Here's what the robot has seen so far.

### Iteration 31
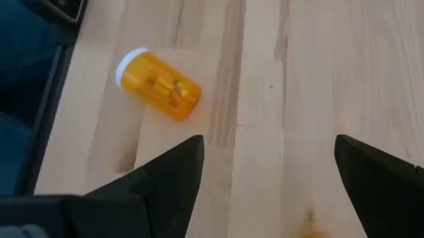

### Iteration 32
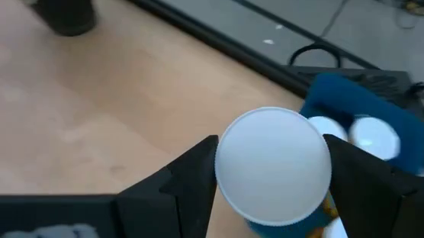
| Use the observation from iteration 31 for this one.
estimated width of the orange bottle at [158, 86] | 4.4 cm |
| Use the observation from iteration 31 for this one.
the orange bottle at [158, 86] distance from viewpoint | 23.5 cm |
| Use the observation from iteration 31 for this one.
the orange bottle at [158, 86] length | 8.5 cm |
